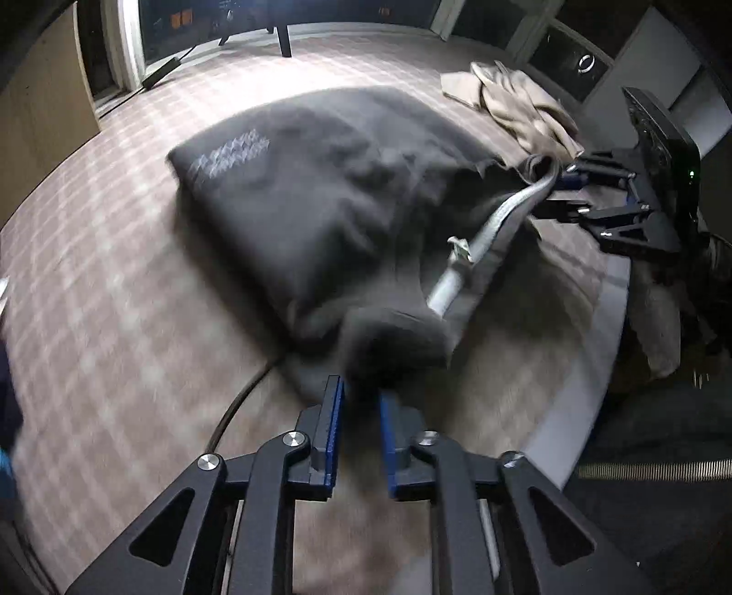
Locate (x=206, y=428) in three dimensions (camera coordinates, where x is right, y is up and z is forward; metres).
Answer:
(-0.083, -0.064, 0.124)

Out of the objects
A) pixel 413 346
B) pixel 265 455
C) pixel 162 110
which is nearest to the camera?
pixel 265 455

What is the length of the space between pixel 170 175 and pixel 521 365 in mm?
312

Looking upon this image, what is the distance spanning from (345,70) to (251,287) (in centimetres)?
35.2

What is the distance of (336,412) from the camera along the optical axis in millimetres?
87

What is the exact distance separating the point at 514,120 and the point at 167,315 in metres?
0.482

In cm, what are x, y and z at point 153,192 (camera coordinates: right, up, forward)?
(-16.9, 9.3, 16.9)

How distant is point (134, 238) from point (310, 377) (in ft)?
0.544

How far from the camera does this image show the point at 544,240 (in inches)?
9.14

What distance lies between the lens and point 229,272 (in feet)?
0.521

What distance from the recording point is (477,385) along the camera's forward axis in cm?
16.0

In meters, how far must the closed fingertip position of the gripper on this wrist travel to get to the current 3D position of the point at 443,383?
0.056

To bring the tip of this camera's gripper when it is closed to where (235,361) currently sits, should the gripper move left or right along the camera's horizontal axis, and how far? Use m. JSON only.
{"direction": "left", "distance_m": 0.069}

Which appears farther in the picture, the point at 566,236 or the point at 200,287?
the point at 566,236

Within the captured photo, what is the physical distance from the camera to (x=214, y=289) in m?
0.153

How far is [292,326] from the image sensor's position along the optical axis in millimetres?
130

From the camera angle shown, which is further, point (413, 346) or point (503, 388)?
point (503, 388)

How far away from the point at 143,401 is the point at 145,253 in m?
0.100

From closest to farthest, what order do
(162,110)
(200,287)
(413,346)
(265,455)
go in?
(265,455) < (413,346) < (200,287) < (162,110)

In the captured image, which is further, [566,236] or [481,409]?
[566,236]

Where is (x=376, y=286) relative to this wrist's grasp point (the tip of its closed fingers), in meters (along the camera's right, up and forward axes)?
(0.008, 0.045, 0.013)

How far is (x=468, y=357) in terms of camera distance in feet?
0.548

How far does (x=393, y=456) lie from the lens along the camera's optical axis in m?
0.069

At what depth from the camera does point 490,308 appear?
0.186 m

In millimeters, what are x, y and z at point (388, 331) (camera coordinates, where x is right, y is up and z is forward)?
(10, -10, 115)

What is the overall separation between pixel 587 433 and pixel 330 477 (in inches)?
9.11

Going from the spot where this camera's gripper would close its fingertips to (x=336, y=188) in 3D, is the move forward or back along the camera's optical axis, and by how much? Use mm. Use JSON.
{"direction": "forward", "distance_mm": 26}
